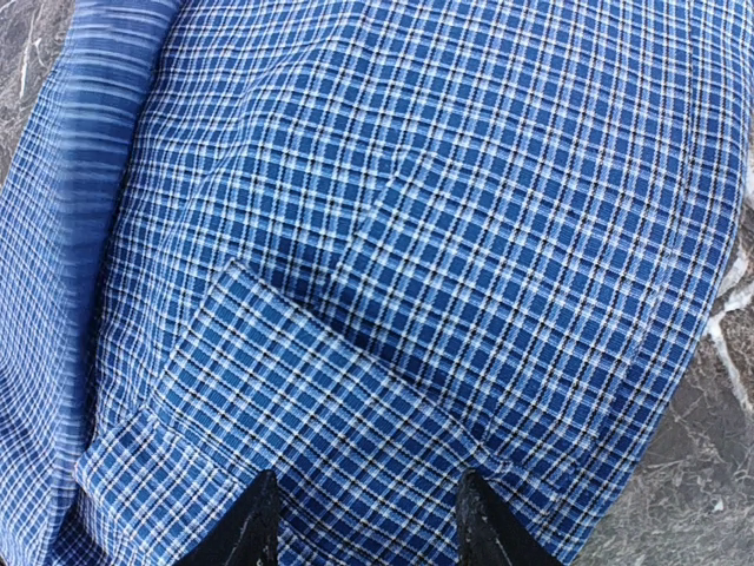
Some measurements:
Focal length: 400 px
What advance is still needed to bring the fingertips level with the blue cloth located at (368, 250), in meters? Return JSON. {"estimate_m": 0.034}
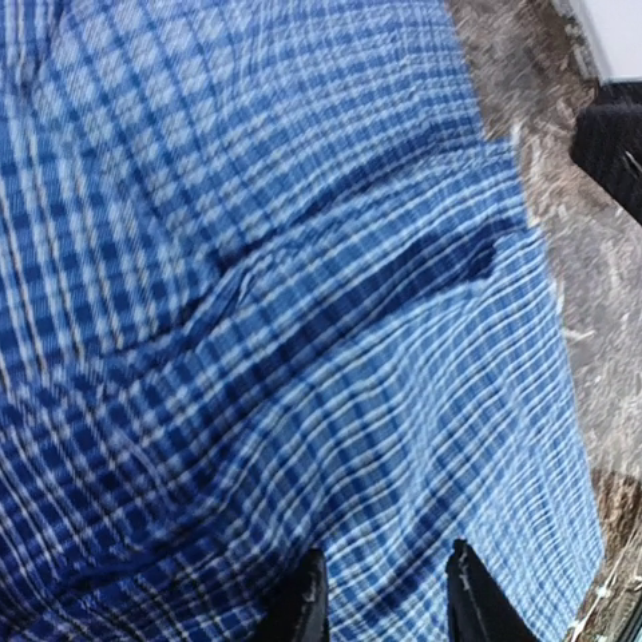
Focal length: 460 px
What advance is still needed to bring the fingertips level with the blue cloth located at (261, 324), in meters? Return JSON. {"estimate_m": 0.023}
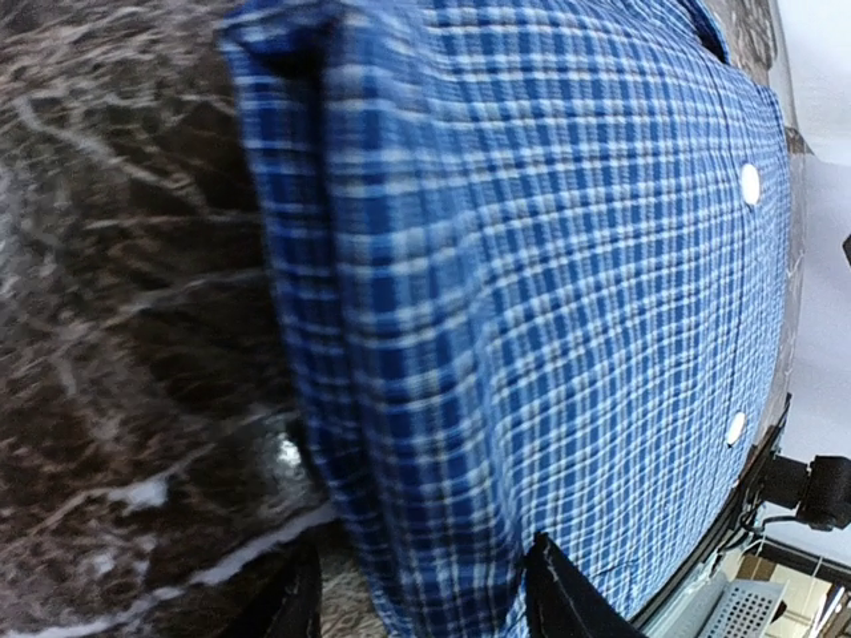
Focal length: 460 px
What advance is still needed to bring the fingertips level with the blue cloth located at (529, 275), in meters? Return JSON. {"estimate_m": 0.015}
